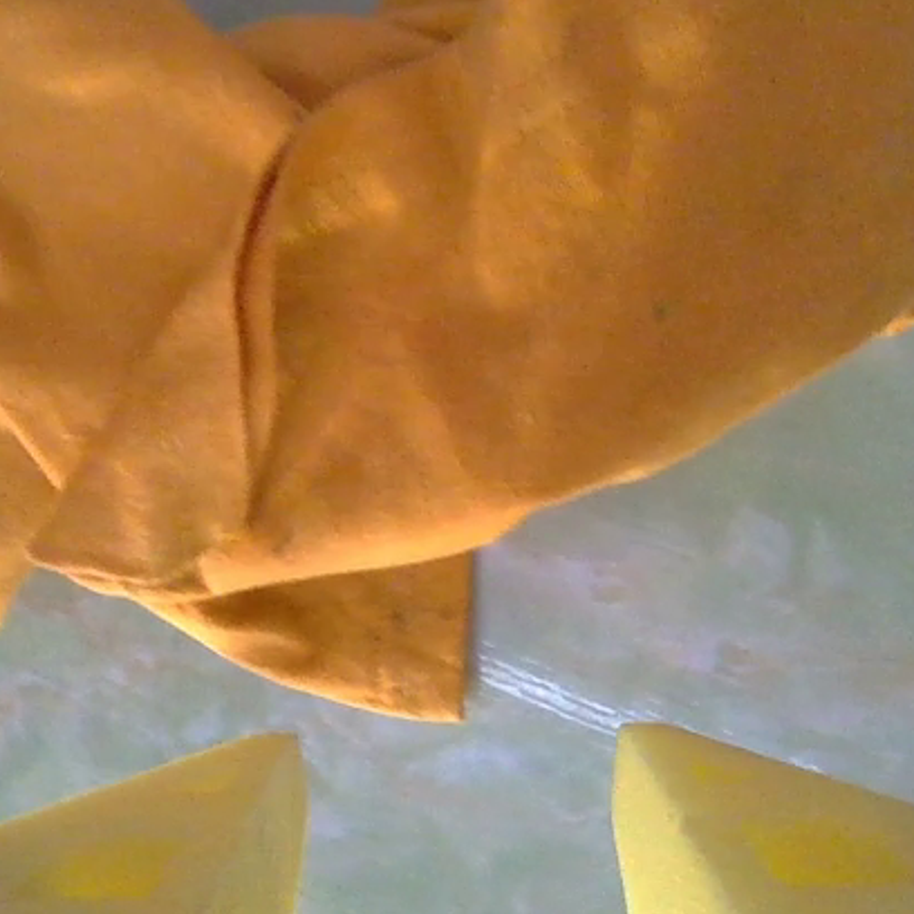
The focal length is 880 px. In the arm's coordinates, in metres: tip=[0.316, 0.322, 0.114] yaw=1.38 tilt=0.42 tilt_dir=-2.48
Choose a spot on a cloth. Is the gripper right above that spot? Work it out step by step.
Cloth: at (372, 650)
Where the gripper would land: (601, 525)
Error right in the picture ≈ -0.050 m
Error up in the picture ≈ -0.031 m
Picture right, in the arm's axes = (cos(yaw), sin(yaw)) = (cos(1.38), sin(1.38)) = (0.190, 0.982)
Picture up, in the arm's axes = (-sin(yaw), cos(yaw)) = (-0.982, 0.190)
Move = error right * picture right + error up * picture up = -0.050 * (0.190, 0.982) + (-0.031) * (-0.982, 0.190) = (0.021, -0.055) m
Target = tip + move = (0.316, 0.322) + (0.021, -0.055) = (0.337, 0.267) m
Length of the move = sqrt(0.021^2 + (-0.055)^2) = 0.059 m
Lined up (within 0.02 m)? 0.059 >= 0.02, so no
